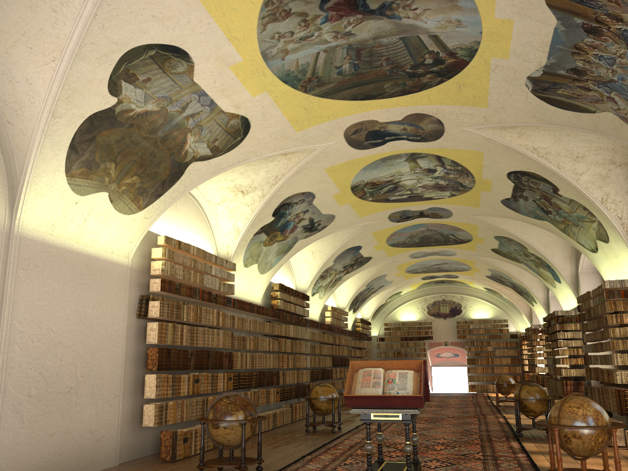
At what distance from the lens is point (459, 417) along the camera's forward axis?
19.3 m

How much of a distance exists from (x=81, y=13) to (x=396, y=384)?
718 cm

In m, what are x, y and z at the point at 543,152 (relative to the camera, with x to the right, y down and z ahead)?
(5.45, -2.24, 12.94)

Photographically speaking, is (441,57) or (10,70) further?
(441,57)

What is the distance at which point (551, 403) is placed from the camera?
20.6 meters

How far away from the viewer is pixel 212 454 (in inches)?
477

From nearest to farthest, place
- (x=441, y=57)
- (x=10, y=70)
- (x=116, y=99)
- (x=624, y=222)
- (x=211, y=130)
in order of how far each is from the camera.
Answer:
1. (x=10, y=70)
2. (x=116, y=99)
3. (x=441, y=57)
4. (x=211, y=130)
5. (x=624, y=222)

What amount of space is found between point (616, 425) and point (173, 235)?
10270 mm

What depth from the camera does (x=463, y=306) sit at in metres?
38.6

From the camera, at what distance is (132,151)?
10238 mm

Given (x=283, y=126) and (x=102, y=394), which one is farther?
(x=283, y=126)

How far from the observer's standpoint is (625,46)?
7.88 meters

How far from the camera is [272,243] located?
17729 millimetres

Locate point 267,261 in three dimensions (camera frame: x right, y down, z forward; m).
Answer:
(-1.58, 0.51, 18.32)

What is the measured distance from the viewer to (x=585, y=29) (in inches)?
315

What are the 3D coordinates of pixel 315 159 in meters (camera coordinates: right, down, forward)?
(0.04, -2.28, 14.24)

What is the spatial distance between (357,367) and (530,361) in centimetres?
2357

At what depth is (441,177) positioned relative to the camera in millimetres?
16504

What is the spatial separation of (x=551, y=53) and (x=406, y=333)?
102 feet

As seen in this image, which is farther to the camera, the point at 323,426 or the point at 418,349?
the point at 418,349

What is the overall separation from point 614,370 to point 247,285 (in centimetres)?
1068

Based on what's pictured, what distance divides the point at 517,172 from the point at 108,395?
11312 mm

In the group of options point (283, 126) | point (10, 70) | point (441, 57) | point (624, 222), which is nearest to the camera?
point (10, 70)
